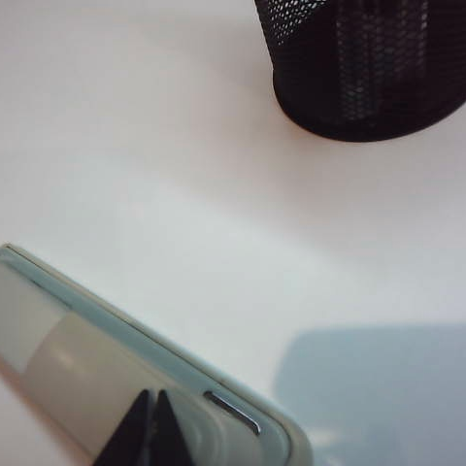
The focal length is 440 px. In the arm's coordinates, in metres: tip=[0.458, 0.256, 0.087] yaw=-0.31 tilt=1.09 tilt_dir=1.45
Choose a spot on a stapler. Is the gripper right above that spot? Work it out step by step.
Stapler: at (103, 364)
Where the gripper would land: (177, 411)
Offset right in the image ≈ -0.021 m
Offset up in the image ≈ 0.012 m
Image right, in the arm's axes = (cos(yaw), sin(yaw)) = (cos(-0.31), sin(-0.31)) = (0.952, -0.305)
Image up, in the arm's axes = (-sin(yaw), cos(yaw)) = (0.305, 0.952)
Move = offset right × image right + offset up × image up = -0.021 × (0.952, -0.305) + 0.012 × (0.305, 0.952) = (-0.016, 0.018) m
Target = tip + move = (0.458, 0.256) + (-0.016, 0.018) = (0.442, 0.274) m
Length of the move = √((-0.016)² + 0.018²) = 0.024 m
Lined up (within 0.02 m)? 0.024 ≥ 0.02, so no
